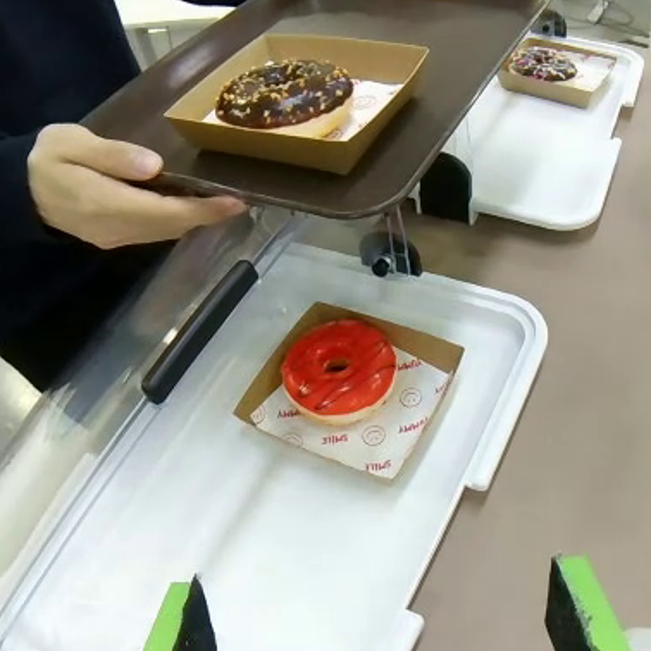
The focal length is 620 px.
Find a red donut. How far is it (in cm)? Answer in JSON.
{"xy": [338, 367], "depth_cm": 49.5}
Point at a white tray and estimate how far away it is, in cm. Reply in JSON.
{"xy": [312, 551], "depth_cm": 43.9}
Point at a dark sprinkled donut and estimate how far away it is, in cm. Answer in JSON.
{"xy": [278, 95], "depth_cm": 36.8}
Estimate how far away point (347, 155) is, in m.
0.346
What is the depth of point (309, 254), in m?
0.592
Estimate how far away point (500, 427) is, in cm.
45.1
